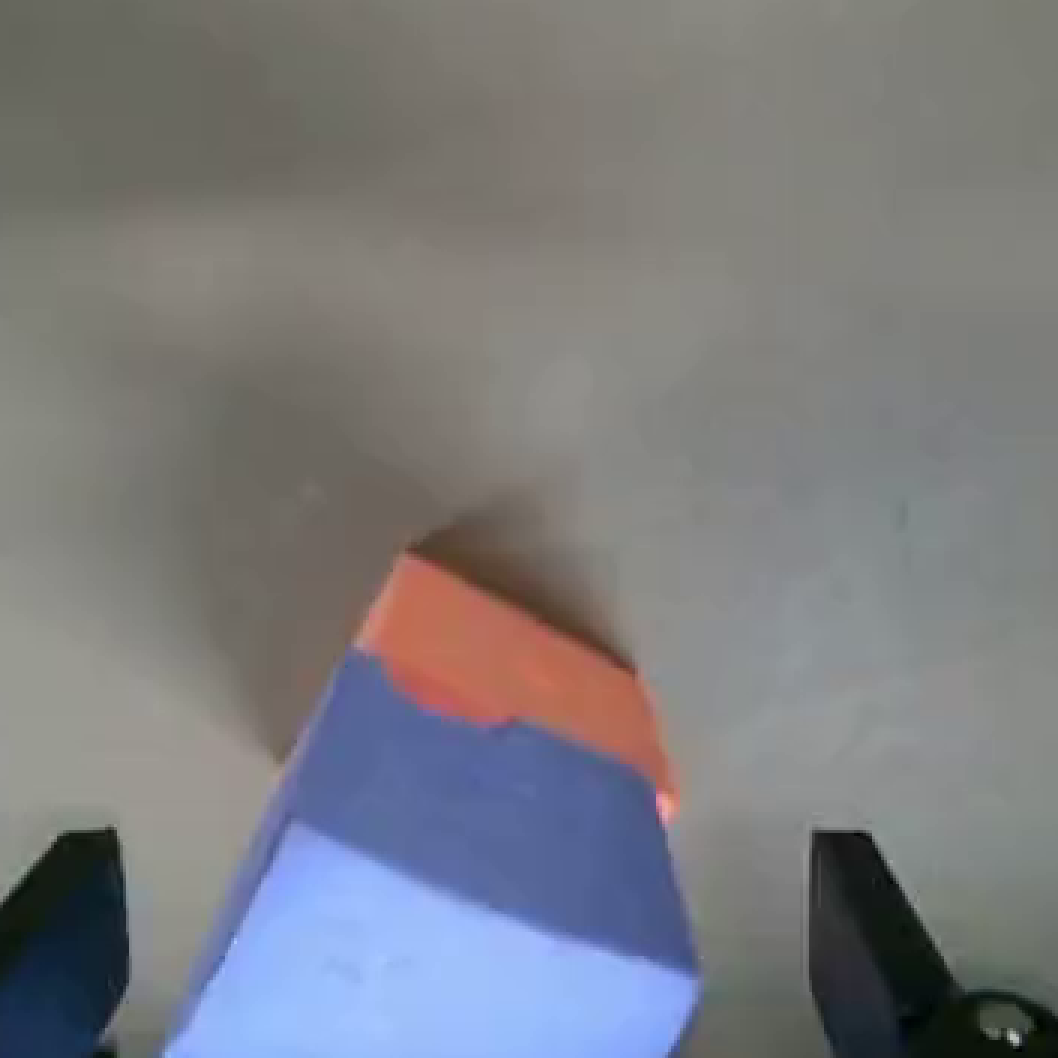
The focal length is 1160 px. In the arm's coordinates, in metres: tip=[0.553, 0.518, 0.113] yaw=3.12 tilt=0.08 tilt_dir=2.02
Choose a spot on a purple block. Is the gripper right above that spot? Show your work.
Purple block: pixel (451, 909)
Spot straight below the gripper: (476, 840)
Error right in the picture ≈ -0.003 m
Error up in the picture ≈ 0.002 m
Picture right, in the arm's axes = (cos(yaw), sin(yaw)) = (cos(3.12), sin(3.12)) = (-1.000, 0.022)
Picture up, in the arm's axes = (-sin(yaw), cos(yaw)) = (-0.022, -1.000)
Move = error right × picture right + error up × picture up = -0.003 × (-1.000, 0.022) + 0.002 × (-0.022, -1.000) = (0.003, -0.002) m
New position = tip + move = (0.553, 0.518) + (0.003, -0.002) = (0.556, 0.516) m
Distance to move = √(0.003² + (-0.002)²) = 0.004 m
Lined up (within 0.02 m)? 0.004 < 0.02, so yes
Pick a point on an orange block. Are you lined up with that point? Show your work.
Orange block: pixel (508, 651)
Spot straight below the gripper: (476, 840)
Error right in the picture ≈ 0.004 m
Error up in the picture ≈ -0.003 m
Picture right, in the arm's axes = (cos(yaw), sin(yaw)) = (cos(3.12), sin(3.12)) = (-1.000, 0.022)
Picture up, in the arm's axes = (-sin(yaw), cos(yaw)) = (-0.022, -1.000)
Move = error right × picture right + error up × picture up = 0.004 × (-1.000, 0.022) + (-0.003) × (-0.022, -1.000) = (-0.004, 0.003) m
New position = tip + move = (0.553, 0.518) + (-0.004, 0.003) = (0.549, 0.521) m
Distance to move = √((-0.004)² + 0.003²) = 0.005 m
Lined up (within 0.02 m)? 0.005 < 0.02, so yes
